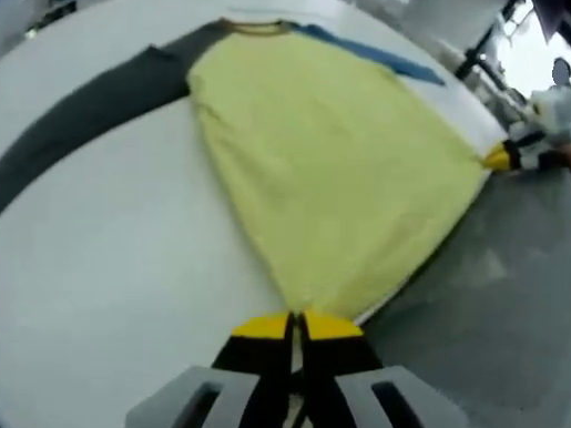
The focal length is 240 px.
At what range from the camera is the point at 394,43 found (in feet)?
1.739

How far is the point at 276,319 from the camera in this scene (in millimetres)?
103

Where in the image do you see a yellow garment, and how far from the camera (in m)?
(318, 164), 0.189 m

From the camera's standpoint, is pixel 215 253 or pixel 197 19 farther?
pixel 197 19

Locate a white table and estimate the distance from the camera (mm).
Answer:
[119, 286], 115 mm

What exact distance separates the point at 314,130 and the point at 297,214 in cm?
9.2

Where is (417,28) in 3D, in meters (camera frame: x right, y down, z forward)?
(2.565, -3.674, 2.996)

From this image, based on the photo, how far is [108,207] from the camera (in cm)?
13.4

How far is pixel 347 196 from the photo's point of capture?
18.0 cm

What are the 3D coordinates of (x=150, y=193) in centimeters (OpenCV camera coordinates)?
(-9.7, -1.4, 14.8)

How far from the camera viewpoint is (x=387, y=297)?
0.153m

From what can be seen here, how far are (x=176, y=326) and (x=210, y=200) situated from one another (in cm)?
8.6

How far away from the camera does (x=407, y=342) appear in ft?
0.490

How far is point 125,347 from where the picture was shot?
0.099 m

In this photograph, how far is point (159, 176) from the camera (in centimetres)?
15.6

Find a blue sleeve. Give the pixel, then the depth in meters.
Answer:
(374, 53), 0.392 meters

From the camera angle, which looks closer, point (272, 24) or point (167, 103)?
point (167, 103)

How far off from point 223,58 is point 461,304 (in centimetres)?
39.3

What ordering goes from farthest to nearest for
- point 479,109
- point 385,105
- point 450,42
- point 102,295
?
point 450,42
point 479,109
point 385,105
point 102,295

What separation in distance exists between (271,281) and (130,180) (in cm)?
12.7
